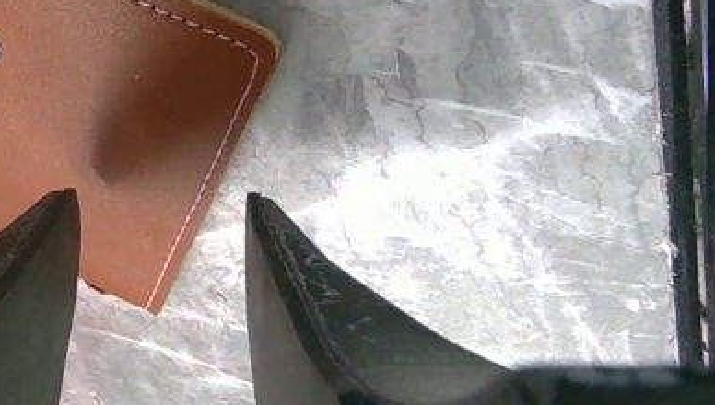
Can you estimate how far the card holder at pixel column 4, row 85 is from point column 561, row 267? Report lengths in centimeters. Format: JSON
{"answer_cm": 11.6}
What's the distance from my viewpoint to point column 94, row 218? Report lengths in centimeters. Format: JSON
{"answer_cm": 15.0}
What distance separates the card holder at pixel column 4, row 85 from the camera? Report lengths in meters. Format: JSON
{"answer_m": 0.132}
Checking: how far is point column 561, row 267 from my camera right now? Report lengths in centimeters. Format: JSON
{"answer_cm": 17.5}
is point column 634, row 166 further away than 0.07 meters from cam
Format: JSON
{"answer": true}
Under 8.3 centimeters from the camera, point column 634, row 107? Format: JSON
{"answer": false}
